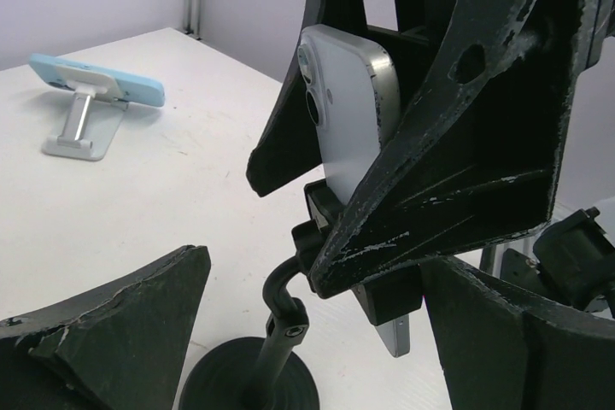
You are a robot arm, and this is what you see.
L/R of the black round phone stand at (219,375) w.r.t. gripper: left
approach-axis distance from the fingertips to the black round phone stand: 0.5 cm
